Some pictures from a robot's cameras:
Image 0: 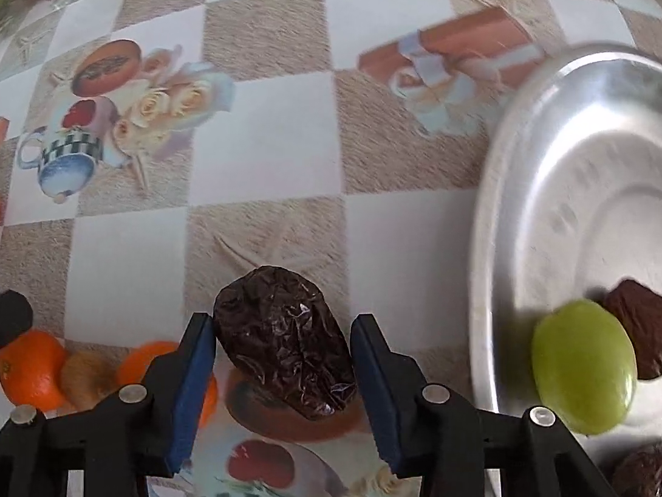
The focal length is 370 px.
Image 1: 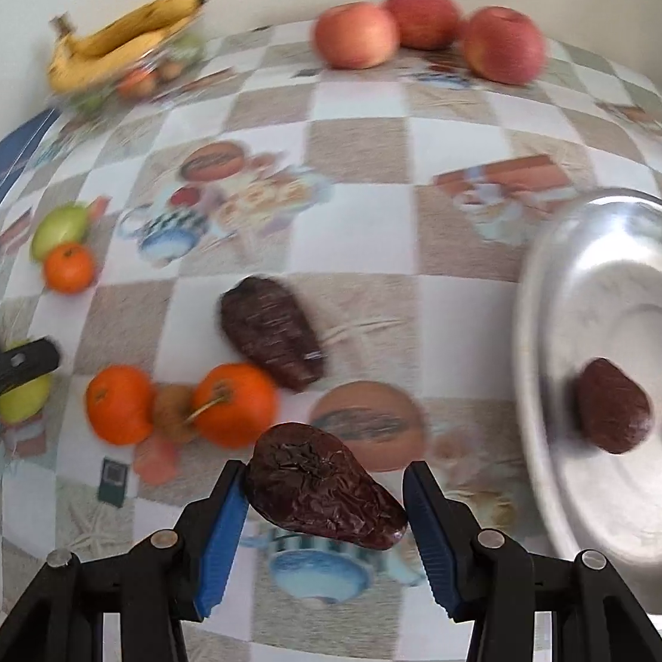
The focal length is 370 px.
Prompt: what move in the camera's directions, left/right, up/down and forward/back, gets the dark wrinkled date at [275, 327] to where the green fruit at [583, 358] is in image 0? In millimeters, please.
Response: right 95, down 12, back 21

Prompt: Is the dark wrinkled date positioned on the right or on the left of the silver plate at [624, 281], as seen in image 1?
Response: left

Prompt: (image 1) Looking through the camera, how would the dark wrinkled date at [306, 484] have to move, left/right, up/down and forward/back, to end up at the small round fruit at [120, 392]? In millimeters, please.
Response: left 84, up 24, forward 39

